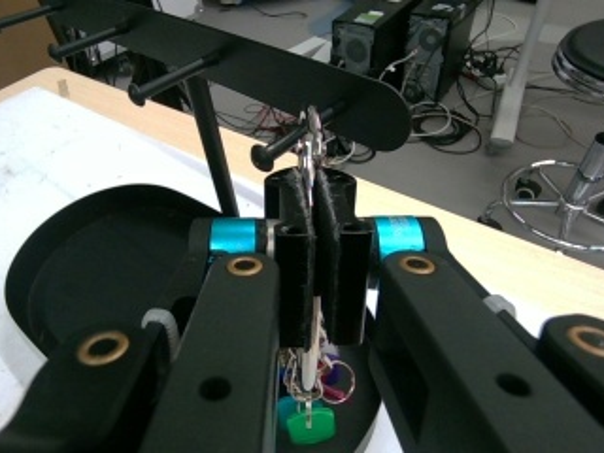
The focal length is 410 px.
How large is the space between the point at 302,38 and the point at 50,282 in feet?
6.726

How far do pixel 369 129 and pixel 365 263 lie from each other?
0.067 meters

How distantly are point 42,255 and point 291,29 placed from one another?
216.3 centimetres

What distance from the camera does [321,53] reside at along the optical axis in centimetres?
169.8

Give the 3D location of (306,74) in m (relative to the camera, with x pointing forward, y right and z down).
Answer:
(0.147, 0.001, -0.054)

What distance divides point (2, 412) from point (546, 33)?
2.356 m

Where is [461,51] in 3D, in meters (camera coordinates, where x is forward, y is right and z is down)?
(1.617, 0.611, -0.673)

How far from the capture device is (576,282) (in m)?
0.315

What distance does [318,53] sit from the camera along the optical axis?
1.696 m

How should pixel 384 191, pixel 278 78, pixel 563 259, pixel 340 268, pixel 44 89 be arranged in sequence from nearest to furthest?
1. pixel 340 268
2. pixel 278 78
3. pixel 563 259
4. pixel 384 191
5. pixel 44 89

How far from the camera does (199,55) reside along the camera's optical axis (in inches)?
7.03

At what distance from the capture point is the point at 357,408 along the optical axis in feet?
0.783

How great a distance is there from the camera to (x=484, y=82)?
5.572 ft

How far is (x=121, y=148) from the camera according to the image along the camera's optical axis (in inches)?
17.50

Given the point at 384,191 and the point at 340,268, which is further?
the point at 384,191

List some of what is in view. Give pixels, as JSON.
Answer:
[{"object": "ring", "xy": [310, 150]}]

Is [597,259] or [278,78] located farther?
[597,259]

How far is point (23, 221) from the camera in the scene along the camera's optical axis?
1.215 ft
